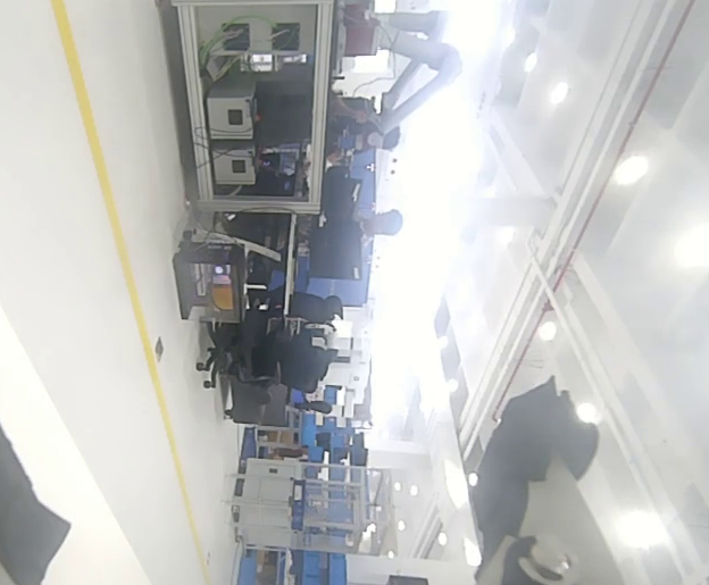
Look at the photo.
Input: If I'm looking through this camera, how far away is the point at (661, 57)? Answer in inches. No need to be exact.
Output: 227
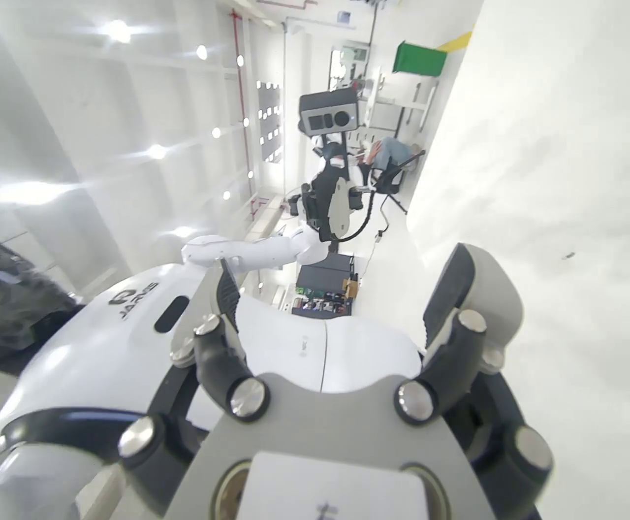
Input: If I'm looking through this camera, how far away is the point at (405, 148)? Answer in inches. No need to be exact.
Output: 91
